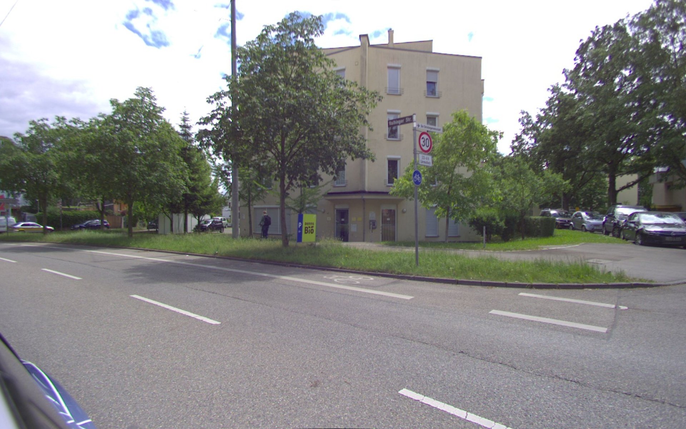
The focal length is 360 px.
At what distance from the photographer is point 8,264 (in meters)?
12.3

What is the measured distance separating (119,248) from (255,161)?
10146 millimetres

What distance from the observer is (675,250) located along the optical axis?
12.6m

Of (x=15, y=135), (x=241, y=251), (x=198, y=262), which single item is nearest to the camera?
(x=198, y=262)

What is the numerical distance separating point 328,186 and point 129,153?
1173cm

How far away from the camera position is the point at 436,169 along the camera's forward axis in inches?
613

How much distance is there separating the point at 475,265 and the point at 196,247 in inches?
475

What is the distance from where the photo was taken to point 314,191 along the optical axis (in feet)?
65.3

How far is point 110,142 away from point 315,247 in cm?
1353

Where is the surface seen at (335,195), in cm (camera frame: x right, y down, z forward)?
(-14, -105, 2192)

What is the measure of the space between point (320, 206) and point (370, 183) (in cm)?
385

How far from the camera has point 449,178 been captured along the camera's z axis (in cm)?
1612

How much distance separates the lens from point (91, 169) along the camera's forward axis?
20.7m

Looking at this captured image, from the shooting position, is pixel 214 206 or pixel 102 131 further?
pixel 214 206

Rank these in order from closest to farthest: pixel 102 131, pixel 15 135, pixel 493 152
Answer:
pixel 493 152 → pixel 102 131 → pixel 15 135

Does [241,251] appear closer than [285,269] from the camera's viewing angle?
No

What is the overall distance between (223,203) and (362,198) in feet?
48.7

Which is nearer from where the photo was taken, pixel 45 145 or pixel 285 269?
pixel 285 269

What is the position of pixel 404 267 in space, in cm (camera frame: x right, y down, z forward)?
(174, 139, 931)

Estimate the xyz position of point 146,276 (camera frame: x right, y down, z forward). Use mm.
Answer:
(-5210, 1661, 9708)

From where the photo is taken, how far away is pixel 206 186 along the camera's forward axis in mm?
28401

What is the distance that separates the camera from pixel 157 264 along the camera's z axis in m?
12.4

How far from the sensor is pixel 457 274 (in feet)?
28.0
